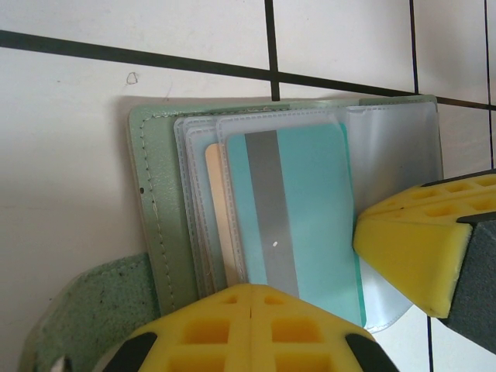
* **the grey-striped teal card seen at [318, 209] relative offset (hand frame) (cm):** 2.5 right, 1.5 up, 2.8 forward
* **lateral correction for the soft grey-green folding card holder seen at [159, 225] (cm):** 2.5 left
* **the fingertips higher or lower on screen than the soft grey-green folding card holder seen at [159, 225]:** lower
